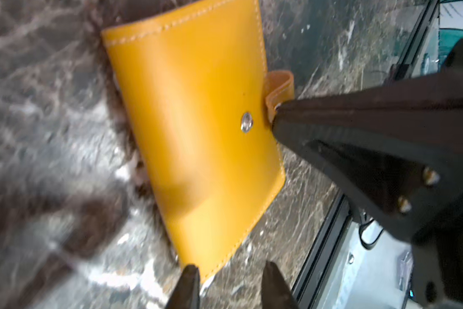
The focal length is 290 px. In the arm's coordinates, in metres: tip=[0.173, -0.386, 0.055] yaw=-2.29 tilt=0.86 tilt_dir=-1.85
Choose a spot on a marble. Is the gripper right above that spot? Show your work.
Marble: pixel (3, 264)
Going straight down, the gripper lands at: (167, 240)
Error right in the image ≈ -0.051 m
Error up in the image ≈ 0.011 m (as if seen from straight overhead; perspective puts the point's pixel below the landing spot)
Image right, in the arm's axes = (cos(yaw), sin(yaw)) = (cos(-2.29), sin(-2.29)) = (-0.659, -0.752)
Image up, in the arm's axes = (-sin(yaw), cos(yaw)) = (0.752, -0.659)
Move = error right × image right + error up × image up = -0.051 × (-0.659, -0.752) + 0.011 × (0.752, -0.659) = (0.042, 0.031) m
New position = tip + move = (0.173, -0.386) + (0.042, 0.031) = (0.215, -0.355) m
Distance to move = √(0.042² + 0.031²) = 0.052 m
Lined up (within 0.02 m)? 0.052 ≥ 0.02, so no
